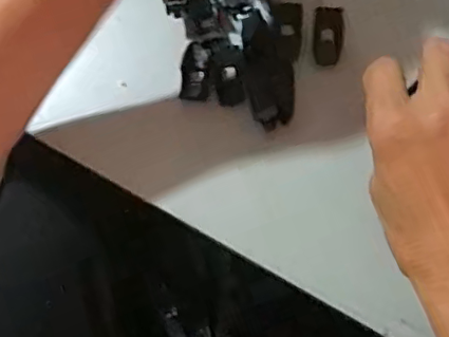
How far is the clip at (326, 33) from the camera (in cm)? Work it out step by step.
Endpoints: (330, 6), (326, 68)
Actual span: about 4.0 cm
Span in the image = sqrt((330 - 326)^2 + (68 - 6)^2) = 62 px
Focal length: about 590 px
Depth = focal length * actual span / span in the image = 590 * 4.0 / 62 = 38.1 cm
